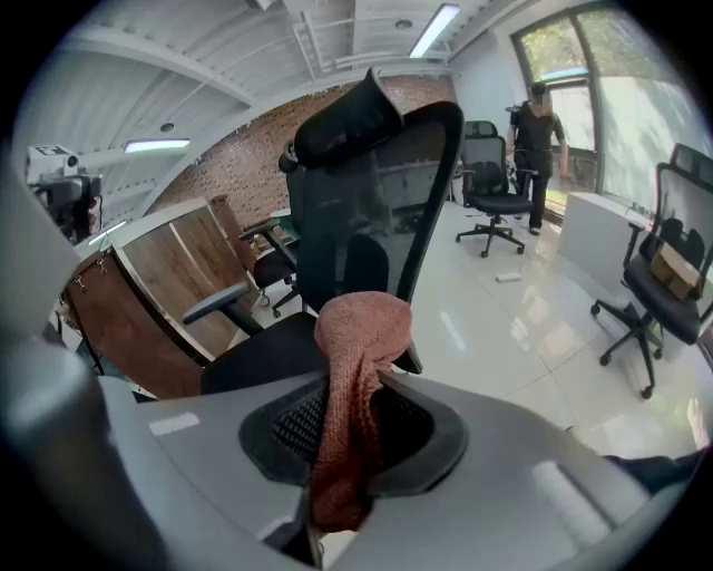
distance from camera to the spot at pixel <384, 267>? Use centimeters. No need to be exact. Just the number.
32
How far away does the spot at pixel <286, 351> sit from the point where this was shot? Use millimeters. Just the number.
465
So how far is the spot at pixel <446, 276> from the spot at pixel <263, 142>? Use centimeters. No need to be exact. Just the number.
352
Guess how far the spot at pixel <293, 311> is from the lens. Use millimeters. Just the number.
1335
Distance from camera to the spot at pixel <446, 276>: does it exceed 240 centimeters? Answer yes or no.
No
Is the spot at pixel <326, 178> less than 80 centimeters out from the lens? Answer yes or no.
Yes
